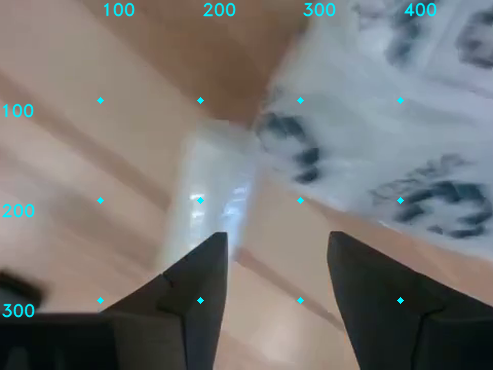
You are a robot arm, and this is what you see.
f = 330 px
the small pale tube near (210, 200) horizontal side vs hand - left
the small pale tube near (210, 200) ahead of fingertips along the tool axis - 3 centimeters
